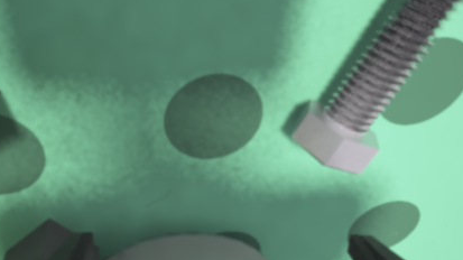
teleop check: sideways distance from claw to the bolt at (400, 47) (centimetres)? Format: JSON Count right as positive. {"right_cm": 3.8}
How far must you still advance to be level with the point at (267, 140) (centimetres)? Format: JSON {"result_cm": 2.1}
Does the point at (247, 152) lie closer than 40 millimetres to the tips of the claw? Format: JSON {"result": true}
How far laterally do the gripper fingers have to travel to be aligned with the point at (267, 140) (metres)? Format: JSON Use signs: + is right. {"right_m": 0.014}
